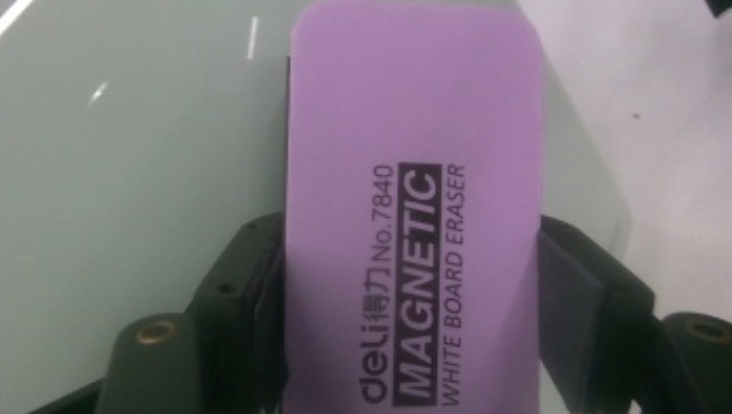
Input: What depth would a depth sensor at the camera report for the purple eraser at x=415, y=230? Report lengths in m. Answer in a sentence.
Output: From the look of it, the purple eraser at x=415, y=230 is 0.083 m from the camera.
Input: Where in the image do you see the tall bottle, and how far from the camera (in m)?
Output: I can't tell, because I don't see any tall bottle.
